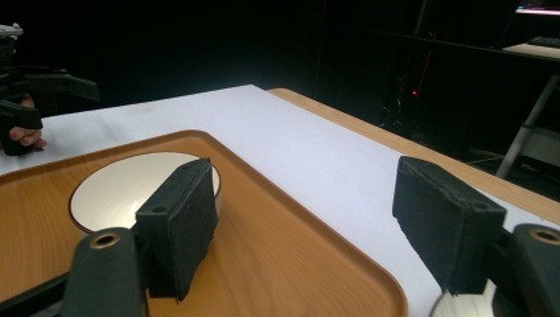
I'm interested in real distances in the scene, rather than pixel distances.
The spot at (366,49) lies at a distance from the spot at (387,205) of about 135.9 cm.
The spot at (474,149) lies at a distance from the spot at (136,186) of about 199.4 cm.
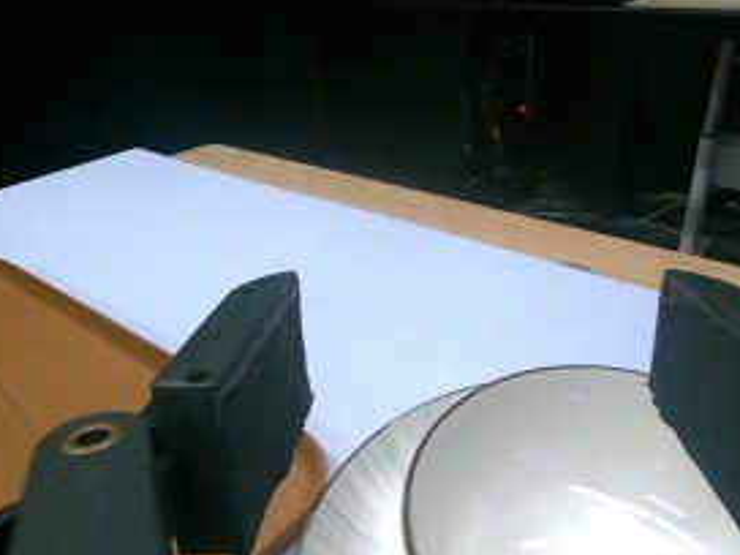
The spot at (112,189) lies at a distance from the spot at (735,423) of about 64.0 cm.
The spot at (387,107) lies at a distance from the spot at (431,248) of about 128.8 cm.
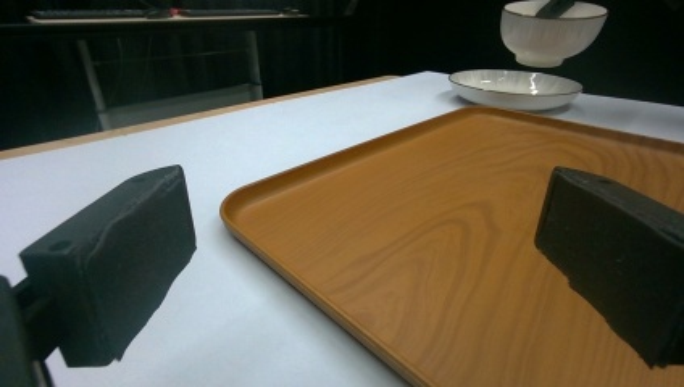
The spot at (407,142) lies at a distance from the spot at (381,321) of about 23.7 cm.
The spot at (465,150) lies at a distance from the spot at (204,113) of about 37.9 cm.
